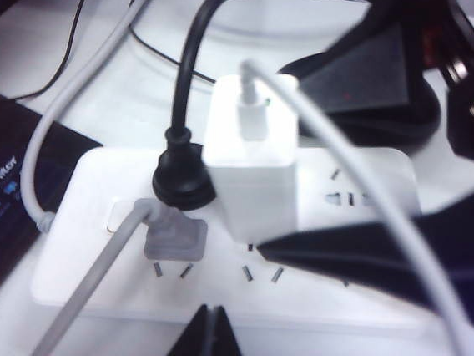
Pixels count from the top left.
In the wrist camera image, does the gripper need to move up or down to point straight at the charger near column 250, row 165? up
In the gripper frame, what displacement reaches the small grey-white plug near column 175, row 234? left by 22 millimetres, then down by 27 millimetres, then forward by 59 millimetres
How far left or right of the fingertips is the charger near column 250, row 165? right by 9 millimetres
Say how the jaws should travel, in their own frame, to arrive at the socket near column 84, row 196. left by 78 millimetres, then down by 36 millimetres, then forward by 99 millimetres
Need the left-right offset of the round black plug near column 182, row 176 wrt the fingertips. left by 24 millimetres
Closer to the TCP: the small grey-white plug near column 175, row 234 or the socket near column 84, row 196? the small grey-white plug
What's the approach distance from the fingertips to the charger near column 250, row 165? 42 millimetres
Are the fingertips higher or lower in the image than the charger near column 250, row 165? lower
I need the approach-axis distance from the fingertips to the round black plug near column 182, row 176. 89 millimetres
